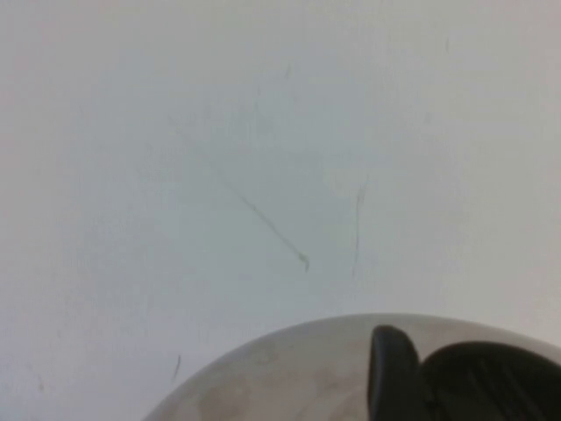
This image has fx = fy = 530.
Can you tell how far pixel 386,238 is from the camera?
Approximately 37.0 centimeters.
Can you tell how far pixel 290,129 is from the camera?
Approximately 36.6 centimeters.
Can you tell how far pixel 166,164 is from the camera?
Approximately 40.4 centimeters.
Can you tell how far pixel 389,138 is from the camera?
Approximately 34.7 centimeters.
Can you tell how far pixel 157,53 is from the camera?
Approximately 37.6 centimeters.
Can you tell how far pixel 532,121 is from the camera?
Approximately 31.7 centimeters.
